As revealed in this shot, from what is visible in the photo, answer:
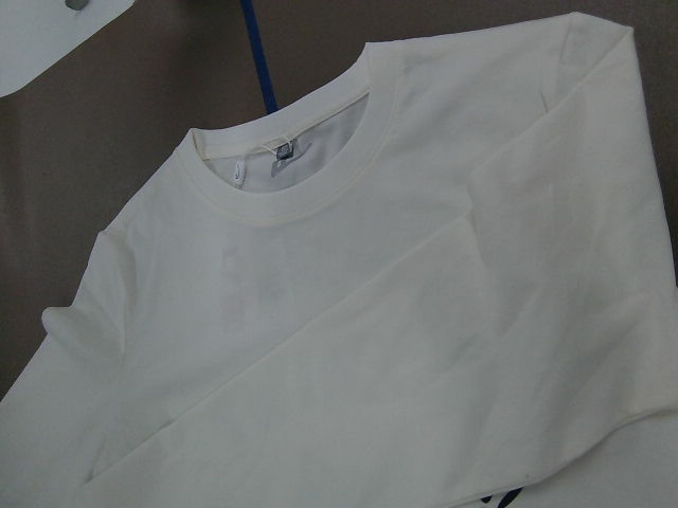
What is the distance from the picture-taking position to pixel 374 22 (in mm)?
358

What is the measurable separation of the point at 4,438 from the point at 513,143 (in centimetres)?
53.8

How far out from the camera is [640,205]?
26.6cm

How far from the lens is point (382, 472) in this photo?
1.023 ft

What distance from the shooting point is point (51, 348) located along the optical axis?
18.45 inches

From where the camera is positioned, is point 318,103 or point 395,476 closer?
point 395,476

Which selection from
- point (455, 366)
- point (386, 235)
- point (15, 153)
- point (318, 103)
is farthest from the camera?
point (15, 153)

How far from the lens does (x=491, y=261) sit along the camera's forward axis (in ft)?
0.977

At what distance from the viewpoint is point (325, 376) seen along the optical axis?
0.338m

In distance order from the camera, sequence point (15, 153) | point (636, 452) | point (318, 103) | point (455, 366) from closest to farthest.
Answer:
point (636, 452), point (455, 366), point (318, 103), point (15, 153)

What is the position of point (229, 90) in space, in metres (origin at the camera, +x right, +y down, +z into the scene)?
(-0.093, -0.136, 0.411)

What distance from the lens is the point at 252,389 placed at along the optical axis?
0.362 meters

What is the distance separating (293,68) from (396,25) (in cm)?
8.6

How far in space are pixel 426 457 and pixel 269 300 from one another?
154mm

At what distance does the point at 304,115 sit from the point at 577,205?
20.4 centimetres

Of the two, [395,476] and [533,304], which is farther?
[395,476]

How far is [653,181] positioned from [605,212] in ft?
0.093

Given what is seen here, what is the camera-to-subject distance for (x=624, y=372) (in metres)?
0.258

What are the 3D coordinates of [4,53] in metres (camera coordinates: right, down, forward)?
(-0.524, -0.311, 0.760)

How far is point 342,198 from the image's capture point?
0.351 m

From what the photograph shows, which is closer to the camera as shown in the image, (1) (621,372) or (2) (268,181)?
(1) (621,372)

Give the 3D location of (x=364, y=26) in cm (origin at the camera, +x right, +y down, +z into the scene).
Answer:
(1.8, -16.6, 36.1)

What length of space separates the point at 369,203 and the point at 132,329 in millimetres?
239
